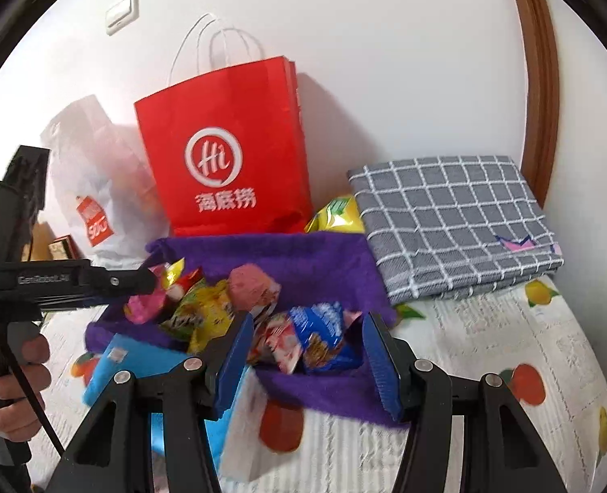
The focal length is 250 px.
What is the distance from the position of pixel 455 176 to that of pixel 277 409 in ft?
1.312

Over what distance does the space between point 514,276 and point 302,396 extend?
0.950 feet

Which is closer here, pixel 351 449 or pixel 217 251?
pixel 351 449

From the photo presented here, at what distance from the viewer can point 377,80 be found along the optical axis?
1.052 ft

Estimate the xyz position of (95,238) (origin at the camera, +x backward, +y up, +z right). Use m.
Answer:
(-0.347, 0.018, -0.388)

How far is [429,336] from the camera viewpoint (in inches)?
8.57

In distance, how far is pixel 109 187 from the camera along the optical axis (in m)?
0.299

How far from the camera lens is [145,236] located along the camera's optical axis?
1.216ft

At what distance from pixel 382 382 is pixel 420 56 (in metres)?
0.443

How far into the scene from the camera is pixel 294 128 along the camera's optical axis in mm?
286

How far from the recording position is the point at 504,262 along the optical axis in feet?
0.794

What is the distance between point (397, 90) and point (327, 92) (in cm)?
11.4

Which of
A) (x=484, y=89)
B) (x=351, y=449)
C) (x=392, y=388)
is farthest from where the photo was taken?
(x=484, y=89)

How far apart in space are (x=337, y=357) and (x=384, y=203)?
0.224 meters

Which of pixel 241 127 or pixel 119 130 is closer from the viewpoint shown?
pixel 241 127

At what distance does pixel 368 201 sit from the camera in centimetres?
33.1

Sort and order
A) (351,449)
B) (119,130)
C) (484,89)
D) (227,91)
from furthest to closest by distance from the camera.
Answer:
(119,130), (484,89), (227,91), (351,449)

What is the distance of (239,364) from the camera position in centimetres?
8.7

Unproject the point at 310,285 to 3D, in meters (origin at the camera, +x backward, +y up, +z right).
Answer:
(-0.300, -0.047, 0.009)

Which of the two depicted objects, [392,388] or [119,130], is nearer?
[392,388]

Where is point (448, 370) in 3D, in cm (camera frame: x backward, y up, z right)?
(-18.1, -11.4, 13.4)

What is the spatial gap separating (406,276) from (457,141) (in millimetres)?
295

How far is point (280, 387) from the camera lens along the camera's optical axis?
0.173 m
